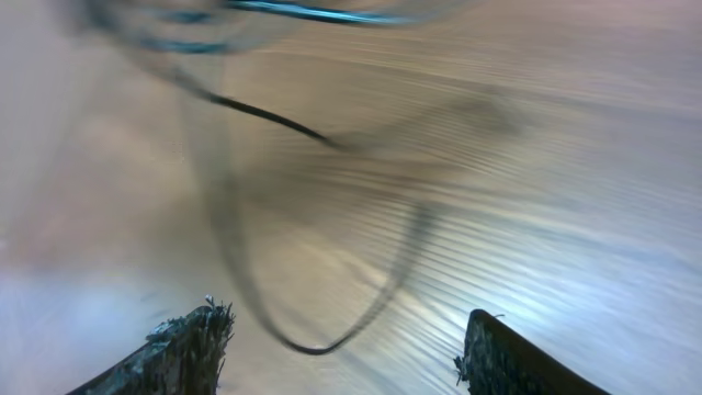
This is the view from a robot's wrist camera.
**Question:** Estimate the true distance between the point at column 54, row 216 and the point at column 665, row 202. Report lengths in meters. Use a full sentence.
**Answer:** distance from the point at column 54, row 216 to the point at column 665, row 202 is roughly 0.826 m

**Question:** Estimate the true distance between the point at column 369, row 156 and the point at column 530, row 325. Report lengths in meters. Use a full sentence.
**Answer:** distance from the point at column 369, row 156 to the point at column 530, row 325 is roughly 0.211 m

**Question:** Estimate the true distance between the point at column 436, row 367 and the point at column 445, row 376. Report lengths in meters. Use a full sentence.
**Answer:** distance from the point at column 436, row 367 to the point at column 445, row 376 is roughly 0.010 m

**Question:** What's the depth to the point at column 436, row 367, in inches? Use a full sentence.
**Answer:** From where the picture was taken, the point at column 436, row 367 is about 10.8 in away.

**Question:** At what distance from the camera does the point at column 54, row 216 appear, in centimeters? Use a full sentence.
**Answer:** Seen from the camera, the point at column 54, row 216 lies at a depth of 61.6 cm.

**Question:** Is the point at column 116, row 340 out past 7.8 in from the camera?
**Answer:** Yes

